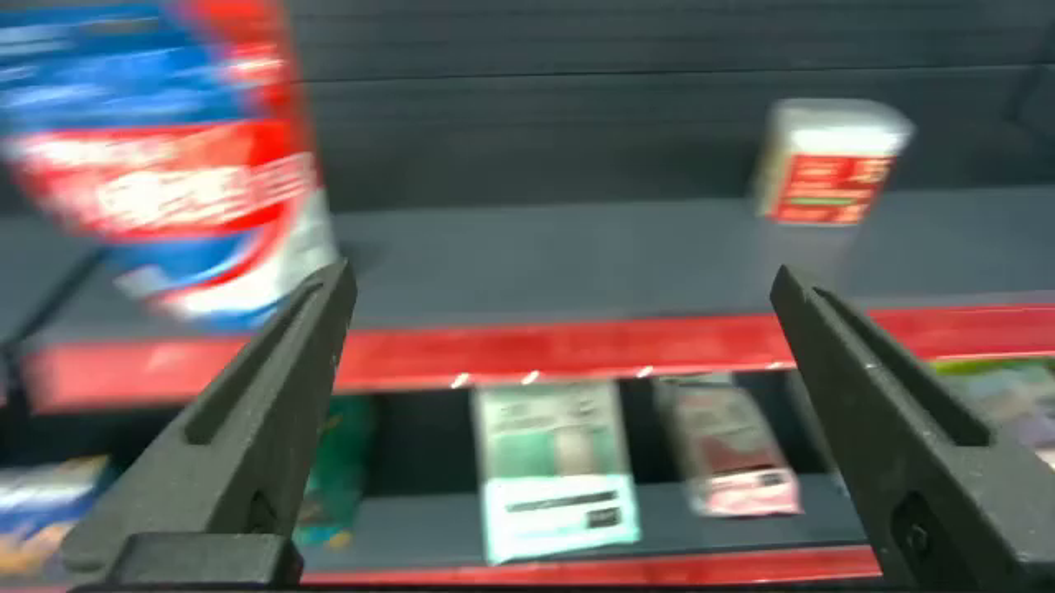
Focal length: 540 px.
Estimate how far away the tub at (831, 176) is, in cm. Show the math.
Physical size ~ 9.1 cm
Opposite edges: (830, 223), (835, 99)
Size in the image = sqrt((835 - 830)**2 + (223 - 99)**2) = 124 px
Depth = focal length * physical size / size in the image = 540 * 9.1 / 124 = 39.6 cm
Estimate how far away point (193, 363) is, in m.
0.385
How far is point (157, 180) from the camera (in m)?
0.307
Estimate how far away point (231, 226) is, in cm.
32.1
